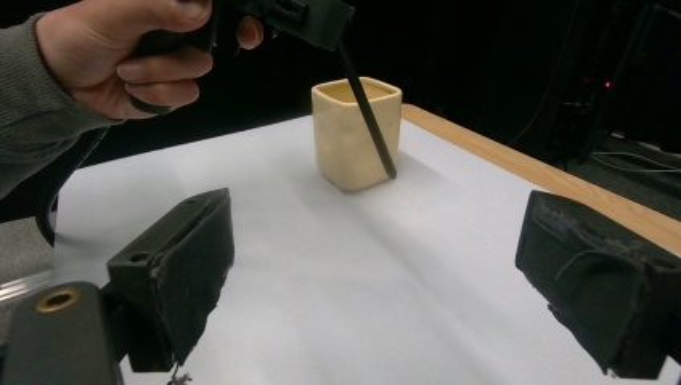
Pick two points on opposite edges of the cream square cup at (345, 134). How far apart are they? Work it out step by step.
Actual size ≈ 9.6 cm
Endpoints: (315, 134), (399, 134)
Size in the image = 399 - 315 = 84 px
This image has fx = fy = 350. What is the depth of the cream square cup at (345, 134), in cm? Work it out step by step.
Depth = focal length * actual size / size in the image = 350 * 9.6 / 84 = 40.0 cm
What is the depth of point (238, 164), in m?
0.479
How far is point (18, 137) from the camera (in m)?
0.224
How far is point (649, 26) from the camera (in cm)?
114.9
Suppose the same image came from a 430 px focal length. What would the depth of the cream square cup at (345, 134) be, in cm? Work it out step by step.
Depth = focal length * actual size / size in the image = 430 * 9.6 / 84 = 49.1 cm
